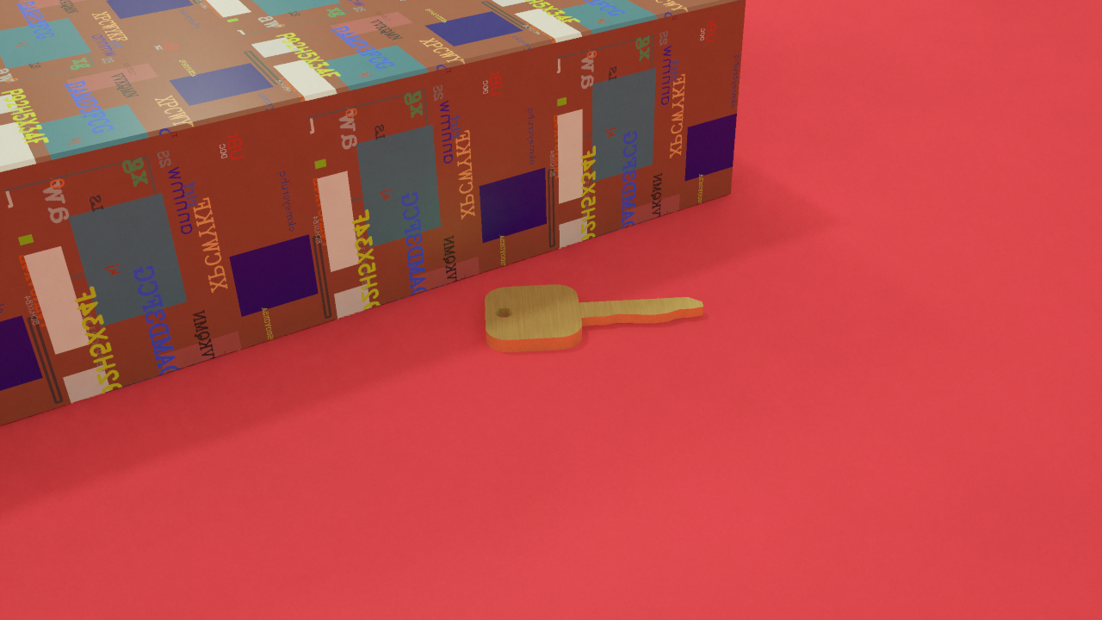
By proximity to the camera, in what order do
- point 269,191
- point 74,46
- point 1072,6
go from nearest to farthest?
point 269,191
point 74,46
point 1072,6

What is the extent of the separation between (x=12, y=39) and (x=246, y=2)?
0.056 m

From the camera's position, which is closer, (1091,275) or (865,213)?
(1091,275)

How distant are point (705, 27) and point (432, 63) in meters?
0.074

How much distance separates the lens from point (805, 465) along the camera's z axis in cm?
23.1

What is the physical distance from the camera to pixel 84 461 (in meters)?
0.236

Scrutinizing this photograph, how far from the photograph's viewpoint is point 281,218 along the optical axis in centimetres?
25.5

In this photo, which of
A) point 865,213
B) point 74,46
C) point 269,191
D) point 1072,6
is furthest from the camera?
point 1072,6

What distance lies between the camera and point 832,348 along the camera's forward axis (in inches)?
10.37

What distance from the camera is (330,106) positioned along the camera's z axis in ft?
0.813

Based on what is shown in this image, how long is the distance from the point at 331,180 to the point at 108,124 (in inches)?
1.87

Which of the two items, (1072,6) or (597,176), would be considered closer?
(597,176)

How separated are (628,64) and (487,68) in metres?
0.039

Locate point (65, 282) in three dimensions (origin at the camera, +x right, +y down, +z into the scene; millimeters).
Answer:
(-100, -6, 236)

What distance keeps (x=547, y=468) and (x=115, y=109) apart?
0.382 ft

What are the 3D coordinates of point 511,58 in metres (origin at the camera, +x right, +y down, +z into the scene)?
(-0.009, -0.058, 0.265)

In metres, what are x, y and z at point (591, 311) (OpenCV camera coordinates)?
(0.009, 0.000, 0.272)

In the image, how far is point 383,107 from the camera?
254mm

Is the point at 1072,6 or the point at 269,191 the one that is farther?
the point at 1072,6

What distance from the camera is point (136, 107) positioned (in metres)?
0.241

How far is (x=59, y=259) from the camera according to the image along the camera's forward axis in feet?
0.766

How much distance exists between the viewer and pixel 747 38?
423 millimetres

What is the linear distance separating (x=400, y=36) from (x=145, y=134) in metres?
0.068
